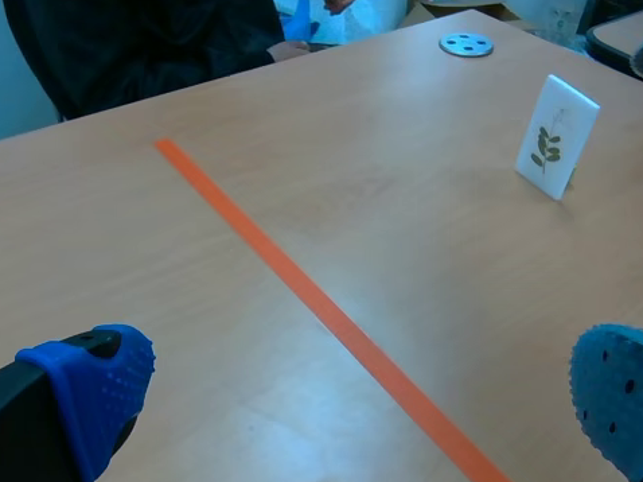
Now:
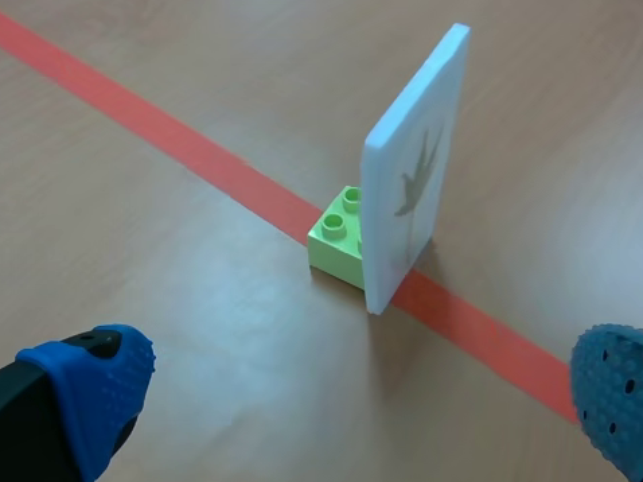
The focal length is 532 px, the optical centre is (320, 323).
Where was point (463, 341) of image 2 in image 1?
[466, 470]
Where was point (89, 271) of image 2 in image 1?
[256, 372]
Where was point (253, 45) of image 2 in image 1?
[381, 255]
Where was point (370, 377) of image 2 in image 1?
[403, 476]
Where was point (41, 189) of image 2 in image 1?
[239, 317]
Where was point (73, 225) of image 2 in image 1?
[252, 343]
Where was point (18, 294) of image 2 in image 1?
[215, 376]
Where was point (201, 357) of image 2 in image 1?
[308, 438]
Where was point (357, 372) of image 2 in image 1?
[396, 471]
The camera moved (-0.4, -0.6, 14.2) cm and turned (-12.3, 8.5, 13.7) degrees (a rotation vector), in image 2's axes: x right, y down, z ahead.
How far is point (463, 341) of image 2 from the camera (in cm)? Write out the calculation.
In image 1: (466, 470)
Lens distortion: small
Corrected for the turn = (466, 470) rotated by (12.3, -8.5, -13.7) degrees = (397, 323)
Shift in x = 397 − 463 = -66 px
Pixels from centre = 397 − 320 = 77 px
Depth = (focal length × move right − pixels from centre × move ahead) ÷ shift = (532 × (-0.4) − 77 × 14.2) ÷ (-66) = (-212.8 − 1093.4) ÷ (-66) = -1306.2 ÷ (-66) = 19.8 cm
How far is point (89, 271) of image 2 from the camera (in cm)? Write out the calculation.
In image 1: (256, 372)
Lens distortion: small
Corrected for the turn = (256, 372) rotated by (12.3, -8.5, -13.7) degrees = (174, 282)
Shift in x = 174 − 89 = 85 px
Pixels from centre = 174 − 320 = -146 px
Depth = (focal length × move right − pixels from centre × move ahead) ÷ shift = (532 × (-0.4) − (-146) × 14.2) ÷ 85 = (-212.8 − (-2073.2)) ÷ 85 = 1860.4 ÷ 85 = 21.9 cm
